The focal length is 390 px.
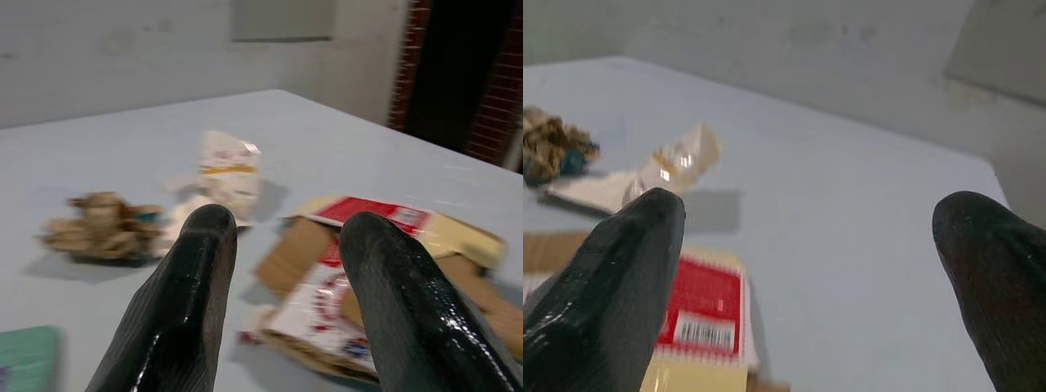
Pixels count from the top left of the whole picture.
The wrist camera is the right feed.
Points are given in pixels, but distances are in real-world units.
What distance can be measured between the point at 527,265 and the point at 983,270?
25.2cm

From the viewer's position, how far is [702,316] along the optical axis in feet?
0.728

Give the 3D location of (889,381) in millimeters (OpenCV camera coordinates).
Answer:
(63, 113, 241)

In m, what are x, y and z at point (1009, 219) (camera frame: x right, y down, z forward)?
(0.046, 0.005, 0.081)

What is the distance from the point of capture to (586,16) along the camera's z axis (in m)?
0.846

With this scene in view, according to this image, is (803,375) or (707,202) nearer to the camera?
(803,375)

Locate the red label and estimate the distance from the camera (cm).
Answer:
(699, 312), 22.5 cm

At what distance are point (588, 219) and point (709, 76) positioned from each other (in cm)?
60.7

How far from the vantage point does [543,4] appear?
85.9 cm

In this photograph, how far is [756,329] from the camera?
0.253 m

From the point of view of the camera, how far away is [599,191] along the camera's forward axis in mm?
324

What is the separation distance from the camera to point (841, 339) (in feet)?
0.860

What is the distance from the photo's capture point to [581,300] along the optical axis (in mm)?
58

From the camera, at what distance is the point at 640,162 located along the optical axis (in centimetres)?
40.8

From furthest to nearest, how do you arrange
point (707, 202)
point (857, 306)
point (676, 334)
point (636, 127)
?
1. point (636, 127)
2. point (707, 202)
3. point (857, 306)
4. point (676, 334)

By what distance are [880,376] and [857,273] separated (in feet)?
0.321

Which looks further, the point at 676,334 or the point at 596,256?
the point at 676,334

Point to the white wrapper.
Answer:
[677, 159]
